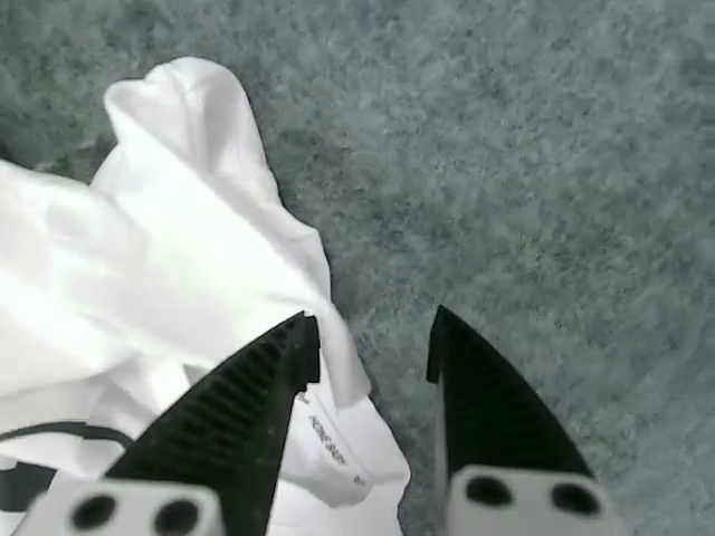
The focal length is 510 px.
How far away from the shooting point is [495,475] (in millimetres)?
78

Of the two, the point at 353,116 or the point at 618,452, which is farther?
the point at 618,452

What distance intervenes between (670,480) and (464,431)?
0.594 ft

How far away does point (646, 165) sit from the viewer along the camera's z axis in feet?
0.537

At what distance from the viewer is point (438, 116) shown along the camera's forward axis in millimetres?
154

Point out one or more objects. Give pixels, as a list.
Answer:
- small sewn label [330, 448]

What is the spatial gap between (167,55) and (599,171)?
5.38 inches

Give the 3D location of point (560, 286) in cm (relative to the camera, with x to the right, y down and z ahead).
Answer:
(7.3, 0.9, 17.9)

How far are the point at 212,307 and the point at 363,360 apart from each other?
2.34 inches

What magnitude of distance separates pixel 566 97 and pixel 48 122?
15.6 centimetres

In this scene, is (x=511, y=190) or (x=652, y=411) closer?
(x=511, y=190)

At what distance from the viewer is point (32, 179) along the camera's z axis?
0.153 meters

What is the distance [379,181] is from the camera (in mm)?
162

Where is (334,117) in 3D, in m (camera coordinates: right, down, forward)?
(-0.005, -0.043, 0.154)

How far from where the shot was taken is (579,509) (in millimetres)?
73

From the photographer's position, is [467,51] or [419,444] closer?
[467,51]

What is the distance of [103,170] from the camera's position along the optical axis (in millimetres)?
154

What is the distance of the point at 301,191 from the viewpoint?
163 millimetres
